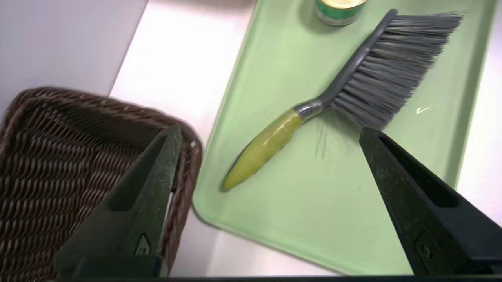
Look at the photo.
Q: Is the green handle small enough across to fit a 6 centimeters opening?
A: yes
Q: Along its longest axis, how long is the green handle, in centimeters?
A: approx. 11.5 centimeters
